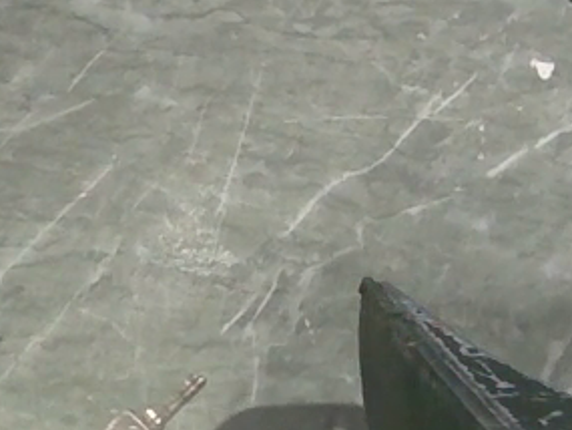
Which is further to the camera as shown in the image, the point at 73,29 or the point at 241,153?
the point at 73,29

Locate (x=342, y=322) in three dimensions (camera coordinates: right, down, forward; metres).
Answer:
(0.024, 0.049, 0.402)

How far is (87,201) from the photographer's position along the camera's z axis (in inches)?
16.65

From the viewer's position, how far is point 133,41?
459 mm

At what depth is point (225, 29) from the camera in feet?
1.52

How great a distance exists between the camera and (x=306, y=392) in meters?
0.39

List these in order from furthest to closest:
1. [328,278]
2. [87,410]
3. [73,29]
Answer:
[73,29]
[328,278]
[87,410]

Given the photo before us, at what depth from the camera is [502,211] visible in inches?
16.69

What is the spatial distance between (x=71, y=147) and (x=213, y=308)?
0.370 feet

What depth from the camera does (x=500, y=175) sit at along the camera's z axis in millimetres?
431

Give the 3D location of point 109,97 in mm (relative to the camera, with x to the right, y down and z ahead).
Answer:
(-93, -61, 446)

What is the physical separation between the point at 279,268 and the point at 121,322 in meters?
0.08

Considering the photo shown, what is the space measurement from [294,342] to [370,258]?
5.4 centimetres

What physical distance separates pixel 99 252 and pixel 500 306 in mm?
189

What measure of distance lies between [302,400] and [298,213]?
0.09 m

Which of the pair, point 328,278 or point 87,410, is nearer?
point 87,410

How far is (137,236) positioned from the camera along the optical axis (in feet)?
1.37

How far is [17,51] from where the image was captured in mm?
456

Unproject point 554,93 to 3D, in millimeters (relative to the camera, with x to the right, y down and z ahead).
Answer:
(134, -61, 449)

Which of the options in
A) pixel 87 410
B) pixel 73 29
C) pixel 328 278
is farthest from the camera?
pixel 73 29

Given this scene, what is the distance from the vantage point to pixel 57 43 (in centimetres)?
45.8

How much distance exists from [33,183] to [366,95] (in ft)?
0.57

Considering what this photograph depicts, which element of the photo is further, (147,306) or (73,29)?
(73,29)
